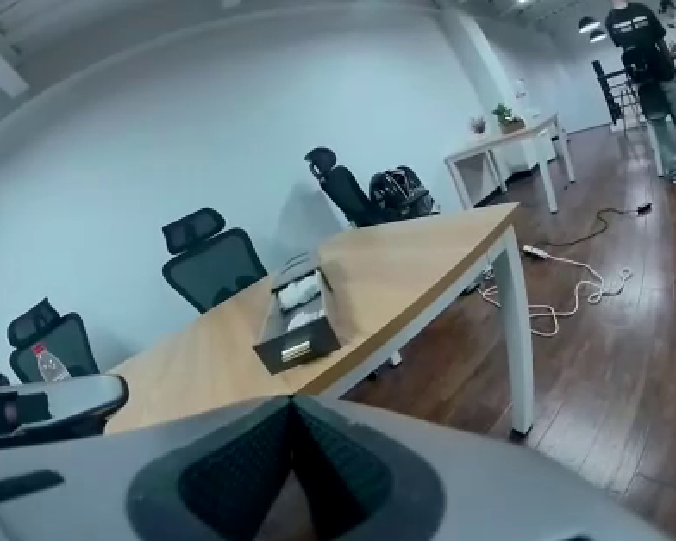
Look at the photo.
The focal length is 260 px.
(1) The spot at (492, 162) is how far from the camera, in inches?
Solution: 118.6 in
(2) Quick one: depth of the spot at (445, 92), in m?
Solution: 2.726 m
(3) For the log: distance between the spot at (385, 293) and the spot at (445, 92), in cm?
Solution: 337.3 cm
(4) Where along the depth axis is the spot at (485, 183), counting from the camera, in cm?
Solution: 298.4 cm
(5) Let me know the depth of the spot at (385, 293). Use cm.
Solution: 44.5 cm
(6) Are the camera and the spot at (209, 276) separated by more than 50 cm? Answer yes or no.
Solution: yes
